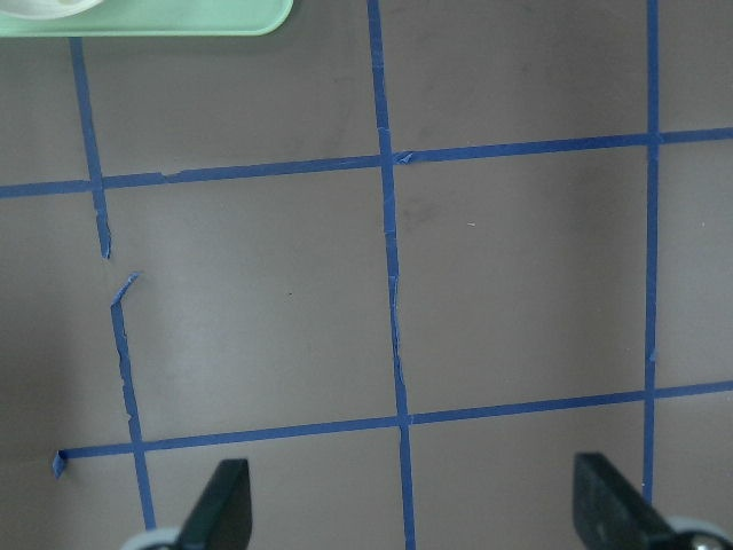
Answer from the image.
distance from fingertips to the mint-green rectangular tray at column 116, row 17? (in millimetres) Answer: Distance is 425 mm.
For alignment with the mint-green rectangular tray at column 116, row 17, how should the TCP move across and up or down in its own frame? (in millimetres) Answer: It's 215 mm left and 235 mm up.
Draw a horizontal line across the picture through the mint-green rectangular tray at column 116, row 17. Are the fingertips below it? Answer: Yes.
